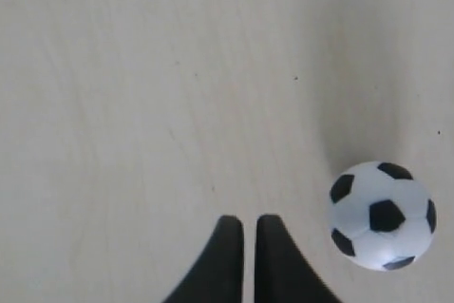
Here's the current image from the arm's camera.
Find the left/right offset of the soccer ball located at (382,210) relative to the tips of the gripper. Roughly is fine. 0.04 m to the right
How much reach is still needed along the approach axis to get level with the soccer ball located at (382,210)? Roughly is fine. 0.02 m
